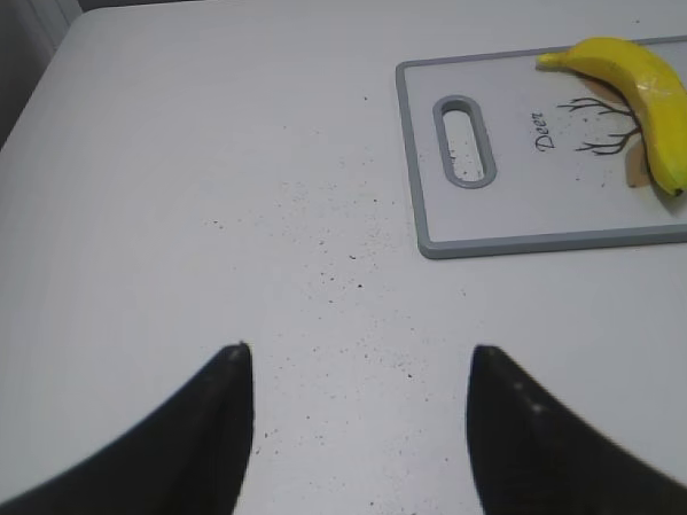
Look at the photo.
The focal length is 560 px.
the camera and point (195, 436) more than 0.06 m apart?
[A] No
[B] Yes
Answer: [B]
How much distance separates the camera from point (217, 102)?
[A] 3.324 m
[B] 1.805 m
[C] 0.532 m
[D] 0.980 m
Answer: [C]
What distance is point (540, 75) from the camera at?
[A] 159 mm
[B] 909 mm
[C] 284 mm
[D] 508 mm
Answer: [D]
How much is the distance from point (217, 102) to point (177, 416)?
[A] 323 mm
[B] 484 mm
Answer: [B]
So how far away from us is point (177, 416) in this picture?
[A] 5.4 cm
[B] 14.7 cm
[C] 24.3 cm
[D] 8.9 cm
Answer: [D]
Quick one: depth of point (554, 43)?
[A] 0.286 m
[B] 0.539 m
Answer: [B]
